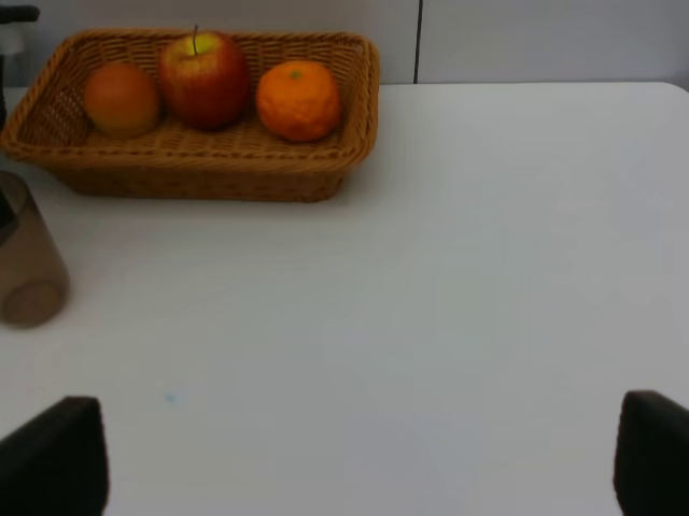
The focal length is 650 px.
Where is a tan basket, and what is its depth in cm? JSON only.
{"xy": [178, 161], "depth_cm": 50.0}
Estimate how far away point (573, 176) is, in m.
0.590
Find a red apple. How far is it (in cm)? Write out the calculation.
Location: (201, 67)
Edge pixels: (189, 36), (222, 124)
Span in the image = √((222 − 189)² + (124 − 36)²) = 94 px
Actual span ≈ 8.0 cm
Distance from the camera = focal length × actual span / span in the image = 650 × 8.0 / 94 = 55.3 cm
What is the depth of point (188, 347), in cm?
46.3
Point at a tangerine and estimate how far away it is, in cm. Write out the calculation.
Location: (297, 96)
Edge pixels: (256, 101), (340, 101)
Span in the image = 340 − 256 = 84 px
Actual span ≈ 7.5 cm
Distance from the camera = focal length × actual span / span in the image = 650 × 7.5 / 84 = 58.0 cm
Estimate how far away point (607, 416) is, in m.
0.431
